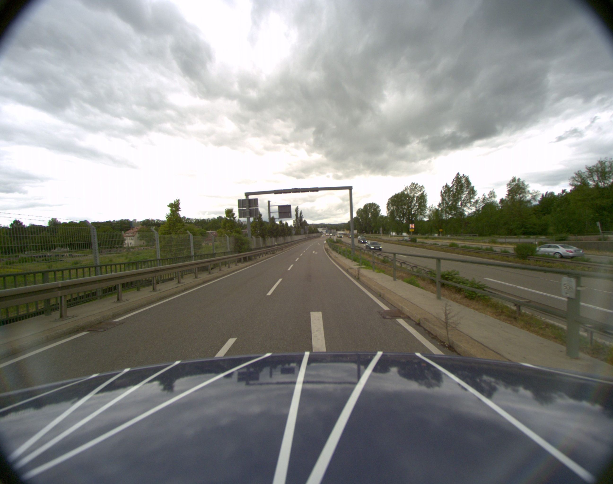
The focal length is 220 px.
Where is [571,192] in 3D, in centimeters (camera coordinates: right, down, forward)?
(4813, -944, 3924)

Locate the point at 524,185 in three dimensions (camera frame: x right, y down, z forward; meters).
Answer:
(48.06, -13.03, 47.78)

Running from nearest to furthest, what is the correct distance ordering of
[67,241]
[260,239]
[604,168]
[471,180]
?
[67,241], [260,239], [604,168], [471,180]

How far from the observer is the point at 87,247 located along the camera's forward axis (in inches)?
235

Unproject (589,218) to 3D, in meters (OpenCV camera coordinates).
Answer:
(47.21, -4.27, 36.02)

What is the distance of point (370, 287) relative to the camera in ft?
24.5

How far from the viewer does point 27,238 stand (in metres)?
4.69

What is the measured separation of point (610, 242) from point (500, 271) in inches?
805

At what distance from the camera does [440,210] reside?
246 ft

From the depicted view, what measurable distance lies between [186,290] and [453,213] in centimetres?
7743

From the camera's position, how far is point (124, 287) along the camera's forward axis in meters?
5.90

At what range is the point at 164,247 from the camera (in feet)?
36.8

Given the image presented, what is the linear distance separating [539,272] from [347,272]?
1629 cm

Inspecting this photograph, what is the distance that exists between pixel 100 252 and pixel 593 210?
61.2 m

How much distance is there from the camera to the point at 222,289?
27.3 feet

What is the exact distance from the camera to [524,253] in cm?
1946

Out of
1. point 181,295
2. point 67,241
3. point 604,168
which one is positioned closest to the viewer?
point 67,241

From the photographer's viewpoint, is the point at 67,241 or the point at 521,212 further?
the point at 521,212

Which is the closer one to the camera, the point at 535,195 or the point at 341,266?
the point at 341,266

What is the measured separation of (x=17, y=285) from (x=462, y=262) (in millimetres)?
27643

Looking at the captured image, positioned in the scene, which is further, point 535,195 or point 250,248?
point 535,195

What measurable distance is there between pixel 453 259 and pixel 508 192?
139 ft

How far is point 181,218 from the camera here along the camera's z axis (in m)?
12.3
